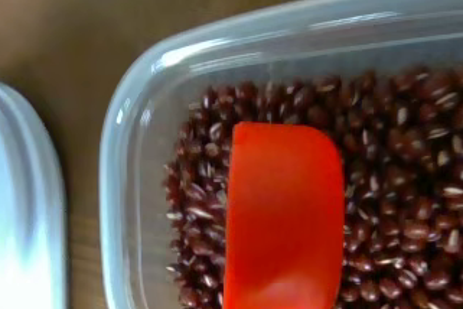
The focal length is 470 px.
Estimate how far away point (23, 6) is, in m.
0.317
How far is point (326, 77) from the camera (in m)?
0.136
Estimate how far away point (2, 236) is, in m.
0.288
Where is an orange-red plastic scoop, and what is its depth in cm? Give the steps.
Pixel: (284, 217)
Edge pixels: (227, 250), (341, 258)
Apparent size = √((341 − 227)² + (258 − 250)²) = 114 px
Physical size ≈ 2.7 cm
Distance from the camera = focal length × physical size ÷ apparent size = 470 × 2.7 ÷ 114 = 11.1 cm
